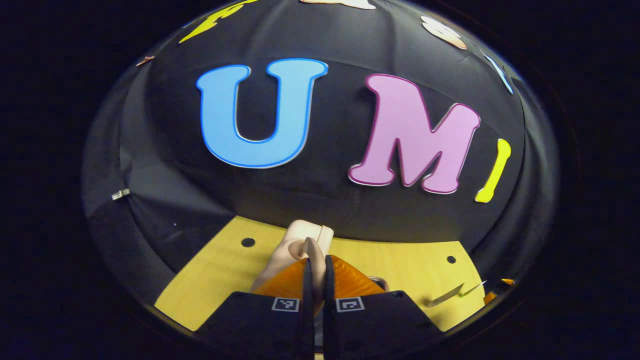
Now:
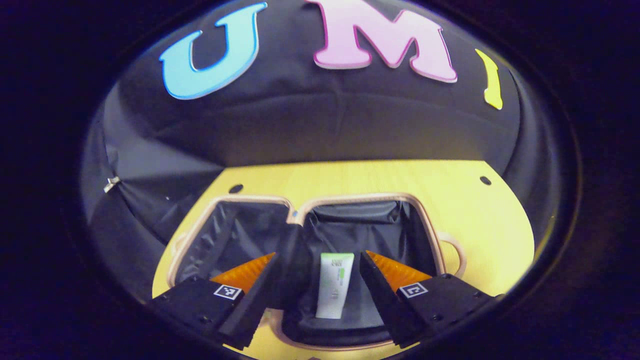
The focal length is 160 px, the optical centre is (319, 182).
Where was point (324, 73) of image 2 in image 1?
[352, 185]
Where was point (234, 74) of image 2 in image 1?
[276, 163]
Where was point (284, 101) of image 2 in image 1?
[312, 196]
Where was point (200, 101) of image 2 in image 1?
[236, 169]
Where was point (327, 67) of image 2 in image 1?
[356, 182]
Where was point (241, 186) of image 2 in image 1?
[253, 240]
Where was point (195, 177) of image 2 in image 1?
[206, 215]
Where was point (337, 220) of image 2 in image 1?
hidden
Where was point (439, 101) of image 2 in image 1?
[432, 208]
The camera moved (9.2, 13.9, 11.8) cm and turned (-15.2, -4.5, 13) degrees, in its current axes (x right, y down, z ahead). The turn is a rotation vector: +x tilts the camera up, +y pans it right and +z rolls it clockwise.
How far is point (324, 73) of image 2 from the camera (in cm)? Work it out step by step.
Match in image 1: (352, 185)
Lens distortion: too large to triangulate
Depth by eye ≈ 26.0 cm
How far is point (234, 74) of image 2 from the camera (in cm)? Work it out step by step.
Match in image 1: (276, 163)
Lens distortion: too large to triangulate
Depth by eye ≈ 23.2 cm
